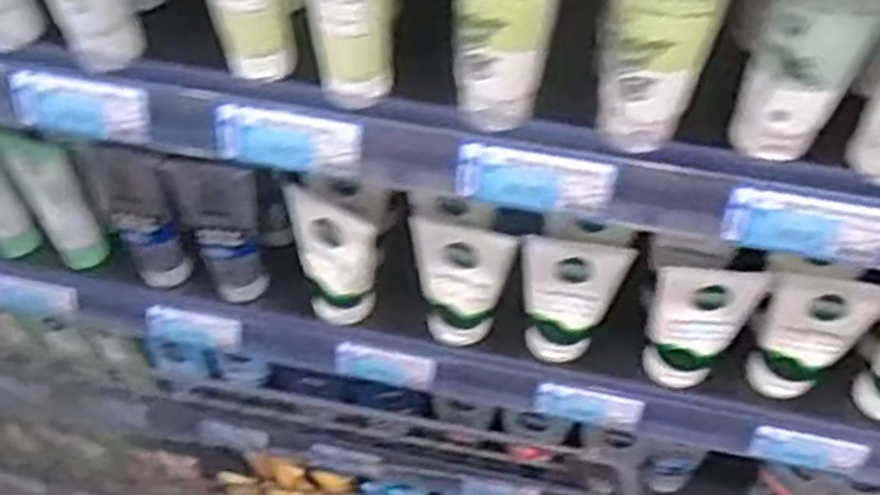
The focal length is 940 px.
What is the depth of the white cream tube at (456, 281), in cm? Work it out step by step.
Edge pixels: (460, 224), (460, 346)
Actual size ~ 9.6 cm
Size in pixels = 346 - 224 = 122 px
Depth = focal length * actual size / size in pixels = 940 * 9.6 / 122 = 74.0 cm
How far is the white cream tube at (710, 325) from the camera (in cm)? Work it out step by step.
Edge pixels: (650, 298), (764, 298)
Actual size ~ 8.6 cm
Size in pixels = 764 - 650 = 114 px
Depth = focal length * actual size / size in pixels = 940 * 8.6 / 114 = 70.9 cm
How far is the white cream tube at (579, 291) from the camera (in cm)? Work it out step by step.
Edge pixels: (569, 239), (569, 362)
Actual size ~ 9.4 cm
Size in pixels = 362 - 239 = 123 px
Depth = focal length * actual size / size in pixels = 940 * 9.4 / 123 = 71.8 cm
